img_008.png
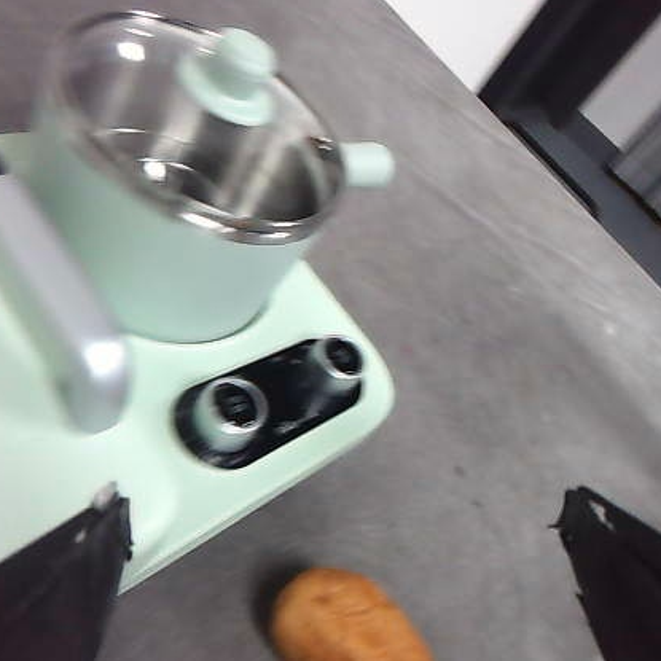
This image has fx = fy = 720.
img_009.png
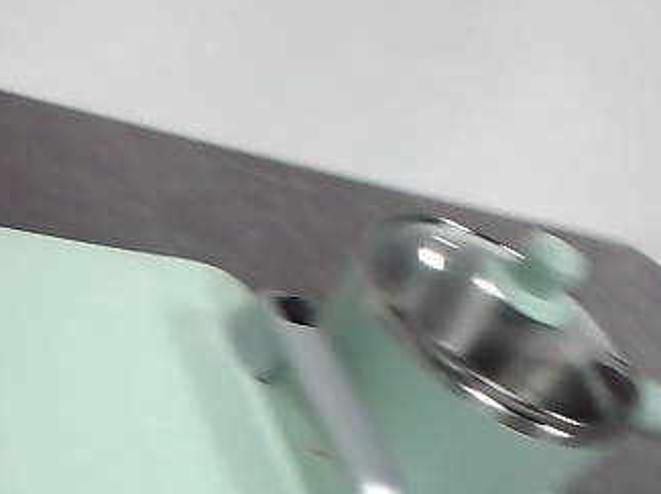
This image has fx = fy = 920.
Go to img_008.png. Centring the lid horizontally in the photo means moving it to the right.
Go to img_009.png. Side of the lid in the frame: right.
